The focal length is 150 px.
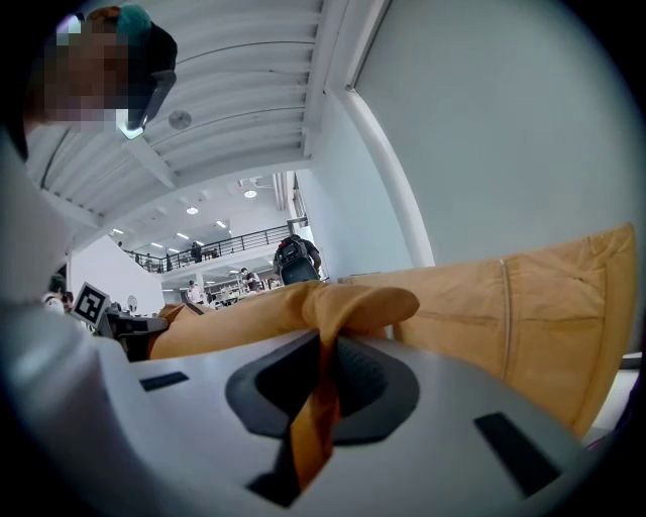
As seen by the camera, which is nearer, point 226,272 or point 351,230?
point 351,230

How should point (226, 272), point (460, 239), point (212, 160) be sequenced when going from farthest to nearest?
point (226, 272) → point (212, 160) → point (460, 239)

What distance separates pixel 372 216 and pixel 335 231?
0.783m

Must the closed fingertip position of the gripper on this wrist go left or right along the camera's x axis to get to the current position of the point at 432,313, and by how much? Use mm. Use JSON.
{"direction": "right", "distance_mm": 518}

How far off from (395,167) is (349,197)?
1.533 ft

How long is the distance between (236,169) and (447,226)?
2.267 meters

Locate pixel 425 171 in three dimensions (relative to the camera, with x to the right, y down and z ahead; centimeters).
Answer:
(54.7, -45.4, 67.8)

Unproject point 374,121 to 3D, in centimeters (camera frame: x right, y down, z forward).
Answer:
(36.8, -97.1, 87.3)

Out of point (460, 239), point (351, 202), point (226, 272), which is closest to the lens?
point (460, 239)

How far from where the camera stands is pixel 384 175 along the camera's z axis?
31.69 inches

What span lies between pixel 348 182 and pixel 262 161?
52.92 inches

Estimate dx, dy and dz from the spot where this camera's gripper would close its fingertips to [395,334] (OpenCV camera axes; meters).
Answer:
(0.490, 0.494, 0.813)

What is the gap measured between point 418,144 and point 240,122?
69.65 inches

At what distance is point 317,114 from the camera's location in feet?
4.218

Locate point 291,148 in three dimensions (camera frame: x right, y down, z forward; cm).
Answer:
(-46.7, -148.8, 186.9)

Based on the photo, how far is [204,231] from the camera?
16.205ft

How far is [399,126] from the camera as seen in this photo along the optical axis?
71.5 cm

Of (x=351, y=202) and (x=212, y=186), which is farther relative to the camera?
(x=212, y=186)

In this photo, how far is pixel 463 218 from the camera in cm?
55.5

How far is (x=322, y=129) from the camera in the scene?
1348 mm

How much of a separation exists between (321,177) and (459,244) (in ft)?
5.289

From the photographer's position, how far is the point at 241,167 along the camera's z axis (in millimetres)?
1694

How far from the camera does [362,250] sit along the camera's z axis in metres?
1.234

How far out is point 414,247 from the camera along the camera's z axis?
0.758m

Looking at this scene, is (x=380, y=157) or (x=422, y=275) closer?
(x=422, y=275)

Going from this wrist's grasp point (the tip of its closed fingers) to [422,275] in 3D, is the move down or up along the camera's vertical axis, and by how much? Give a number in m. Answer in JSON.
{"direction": "down", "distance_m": 0.044}

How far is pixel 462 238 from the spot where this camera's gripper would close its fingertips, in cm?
83.3
